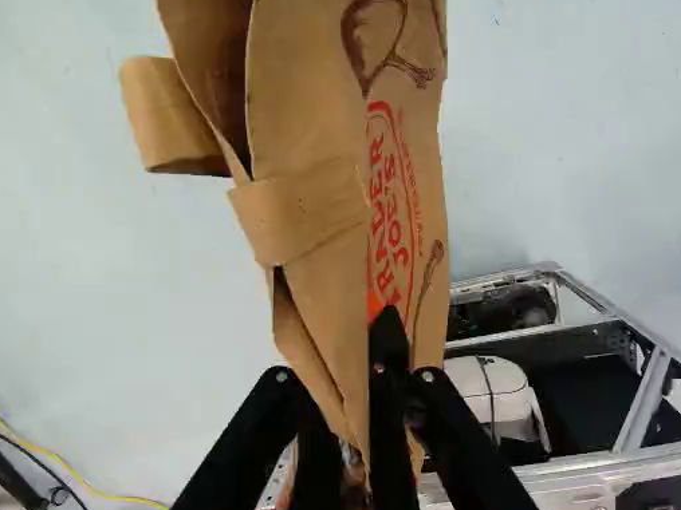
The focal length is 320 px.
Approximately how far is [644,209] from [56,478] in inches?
88.93

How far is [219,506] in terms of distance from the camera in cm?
8.8

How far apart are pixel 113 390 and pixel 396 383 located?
1404 millimetres

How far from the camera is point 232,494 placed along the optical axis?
0.305ft

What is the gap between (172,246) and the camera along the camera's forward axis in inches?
38.34

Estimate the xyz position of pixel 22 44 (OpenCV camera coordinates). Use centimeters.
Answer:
(-87.1, -57.6, 85.4)

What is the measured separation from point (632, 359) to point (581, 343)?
8.5cm

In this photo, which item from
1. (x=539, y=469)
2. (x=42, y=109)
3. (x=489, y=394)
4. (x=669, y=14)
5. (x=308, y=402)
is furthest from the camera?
(x=42, y=109)

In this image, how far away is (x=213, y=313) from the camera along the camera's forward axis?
102.1cm

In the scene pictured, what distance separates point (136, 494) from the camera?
4.315ft

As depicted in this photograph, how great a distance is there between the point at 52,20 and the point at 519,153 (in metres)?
1.25

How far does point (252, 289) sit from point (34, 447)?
1.24m

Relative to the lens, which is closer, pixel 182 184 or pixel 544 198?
pixel 544 198

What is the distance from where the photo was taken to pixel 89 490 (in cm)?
134.8

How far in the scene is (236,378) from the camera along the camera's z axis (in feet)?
3.55

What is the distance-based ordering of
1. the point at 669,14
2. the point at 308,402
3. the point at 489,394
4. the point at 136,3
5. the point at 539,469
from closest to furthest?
the point at 308,402 < the point at 539,469 < the point at 489,394 < the point at 669,14 < the point at 136,3

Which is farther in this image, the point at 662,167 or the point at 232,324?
the point at 232,324

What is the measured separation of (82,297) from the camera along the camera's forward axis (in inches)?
42.36

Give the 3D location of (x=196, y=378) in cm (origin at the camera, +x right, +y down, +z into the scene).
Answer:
(-48.1, 41.5, 110.5)

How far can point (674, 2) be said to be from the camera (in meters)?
0.60

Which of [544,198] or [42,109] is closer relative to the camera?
[544,198]

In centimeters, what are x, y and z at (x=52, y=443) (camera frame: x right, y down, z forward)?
(-113.5, 74.7, 129.9)
